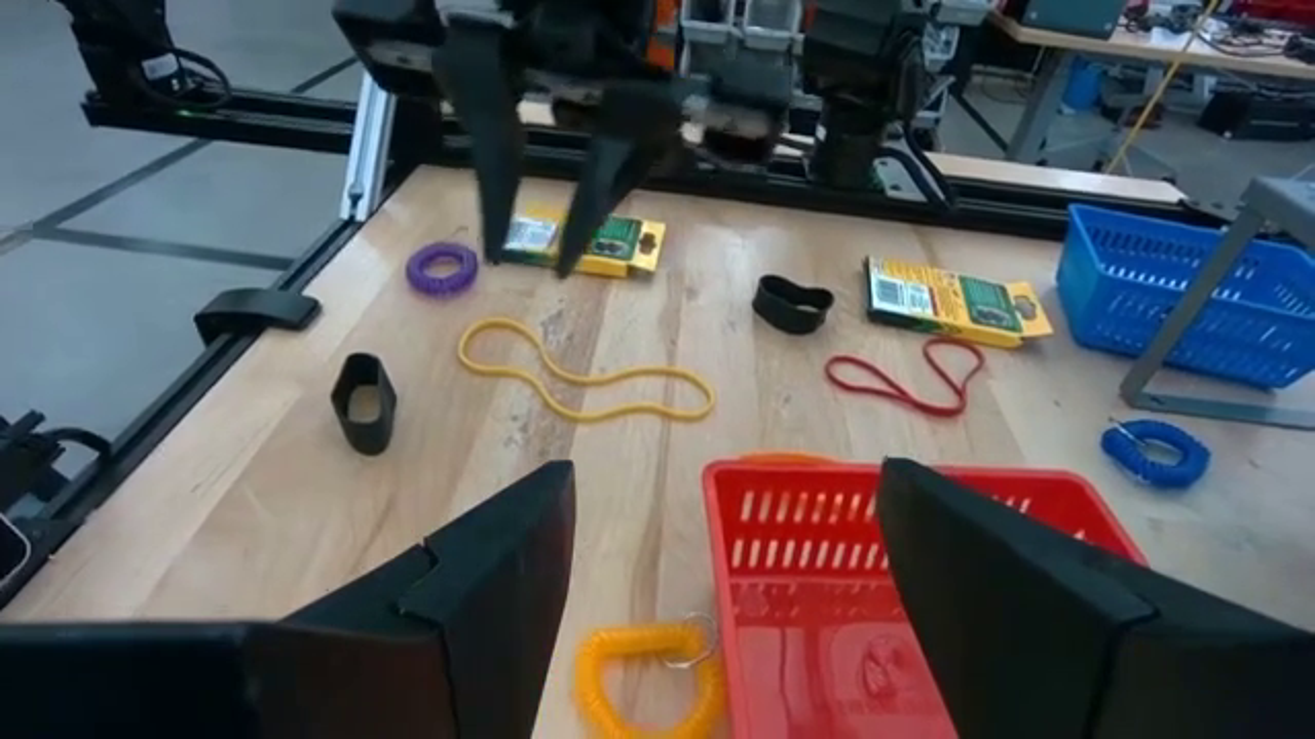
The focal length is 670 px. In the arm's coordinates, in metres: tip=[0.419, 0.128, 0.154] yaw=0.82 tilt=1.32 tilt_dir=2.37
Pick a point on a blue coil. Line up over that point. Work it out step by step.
Blue coil: pixel (1124, 440)
Where the gripper would land: below the image
Gap right in the image ≈ 0.248 m
Gap up in the image ≈ 0.189 m
Image right, in the arm's axes = (cos(yaw), sin(yaw)) = (cos(0.82), sin(0.82)) = (0.682, 0.731)
Image up, in the arm's axes = (-sin(yaw), cos(yaw)) = (-0.731, 0.682)
Move = gap right × image right + gap up × image up = 0.248 × (0.682, 0.731) + 0.189 × (-0.731, 0.682) = (0.031, 0.310) m
Target = tip + move = (0.419, 0.128) + (0.031, 0.310) = (0.450, 0.438) m
Length of the move = √(0.031² + 0.310²) = 0.312 m
Already lined up (within 0.02 m)? 0.312 ≥ 0.02, so no
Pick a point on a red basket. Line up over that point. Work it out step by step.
Red basket: pixel (829, 676)
Where the gripper would land: below the image
Gap right in the image ≈ 0.061 m
Gap up in the image ≈ 0.057 m
Image right, in the arm's axes = (cos(yaw), sin(yaw)) = (cos(0.82), sin(0.82)) = (0.682, 0.731)
Image up, in the arm's axes = (-sin(yaw), cos(yaw)) = (-0.731, 0.682)
Move = gap right × image right + gap up × image up = 0.061 × (0.682, 0.731) + 0.057 × (-0.731, 0.682) = (0.000, 0.083) m
Target = tip + move = (0.419, 0.128) + (0.000, 0.083) = (0.419, 0.211) m
Length of the move = √(0.000² + 0.083²) = 0.083 m
Already lined up (within 0.02 m)? 0.083 ≥ 0.02, so no
